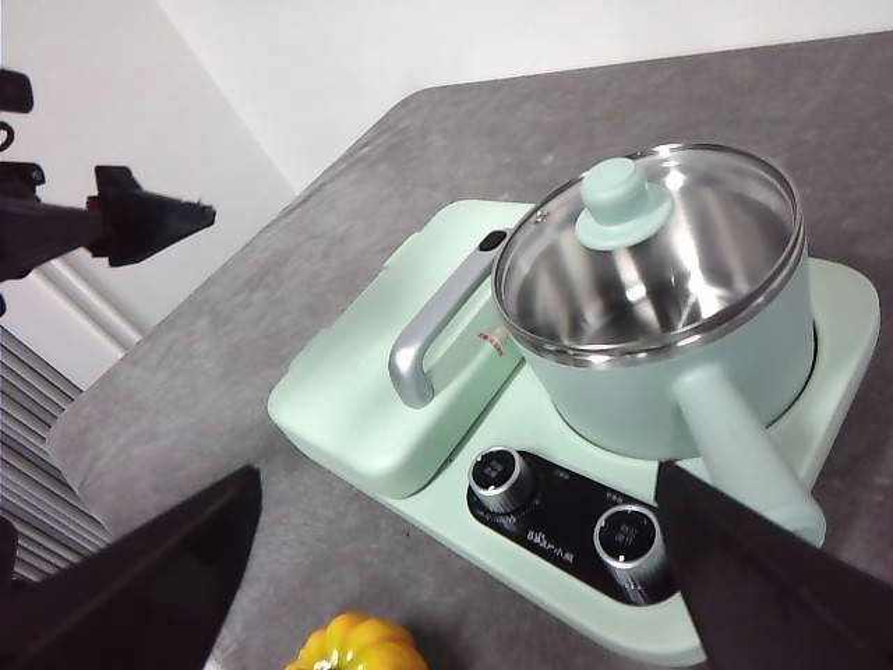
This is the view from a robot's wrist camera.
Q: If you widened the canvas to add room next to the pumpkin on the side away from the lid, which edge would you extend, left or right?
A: left
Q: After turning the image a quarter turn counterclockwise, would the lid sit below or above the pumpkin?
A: above
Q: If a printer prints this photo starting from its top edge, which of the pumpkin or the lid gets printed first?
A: the lid
